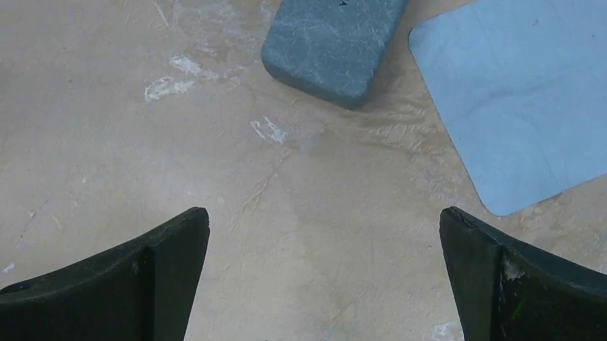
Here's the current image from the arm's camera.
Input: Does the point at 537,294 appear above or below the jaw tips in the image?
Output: below
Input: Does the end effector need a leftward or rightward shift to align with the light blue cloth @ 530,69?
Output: right
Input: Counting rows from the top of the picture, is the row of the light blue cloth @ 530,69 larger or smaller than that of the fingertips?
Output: smaller
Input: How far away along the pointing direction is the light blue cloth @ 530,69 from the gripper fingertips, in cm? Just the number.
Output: 12.9
